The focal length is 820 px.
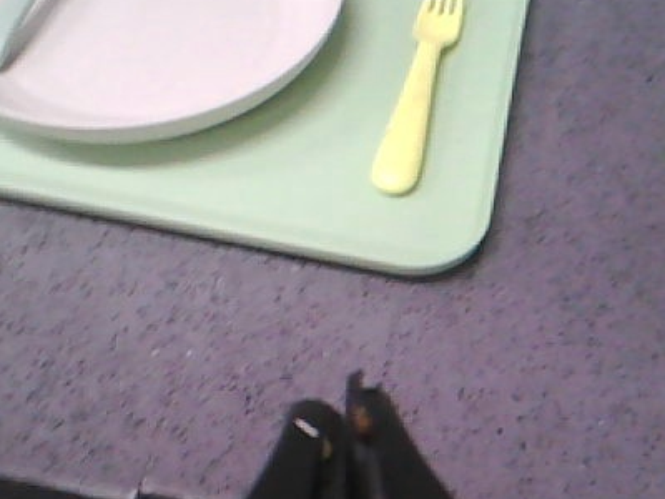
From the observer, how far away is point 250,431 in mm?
313

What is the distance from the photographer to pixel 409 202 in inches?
14.96

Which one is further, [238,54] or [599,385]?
[238,54]

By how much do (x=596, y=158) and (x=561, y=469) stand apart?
163 millimetres

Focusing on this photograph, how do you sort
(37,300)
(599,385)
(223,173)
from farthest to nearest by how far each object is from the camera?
(223,173), (37,300), (599,385)

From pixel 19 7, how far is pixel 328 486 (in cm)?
42.8

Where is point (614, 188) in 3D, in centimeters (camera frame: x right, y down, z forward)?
(13.3, -2.9, 38.8)

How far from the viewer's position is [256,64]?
0.438 meters

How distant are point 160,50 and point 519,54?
0.196 m

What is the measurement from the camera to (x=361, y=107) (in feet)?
1.377

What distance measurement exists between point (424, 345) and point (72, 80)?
0.235 m

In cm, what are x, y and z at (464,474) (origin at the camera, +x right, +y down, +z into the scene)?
(4.8, 8.3, 30.3)

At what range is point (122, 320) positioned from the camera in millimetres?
344

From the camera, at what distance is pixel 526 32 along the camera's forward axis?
45.9 centimetres

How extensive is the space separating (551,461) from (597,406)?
0.102ft

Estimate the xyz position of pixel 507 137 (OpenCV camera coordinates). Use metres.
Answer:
(0.088, -0.056, 0.409)

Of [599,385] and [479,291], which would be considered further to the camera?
[479,291]

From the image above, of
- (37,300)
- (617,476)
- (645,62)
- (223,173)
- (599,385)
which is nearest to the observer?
(617,476)

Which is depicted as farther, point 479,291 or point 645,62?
point 645,62

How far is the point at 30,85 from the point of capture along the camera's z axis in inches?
16.77

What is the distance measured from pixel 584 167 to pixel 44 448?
271 mm

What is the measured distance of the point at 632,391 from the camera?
32.4 centimetres

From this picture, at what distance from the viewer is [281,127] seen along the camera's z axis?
41.0 cm
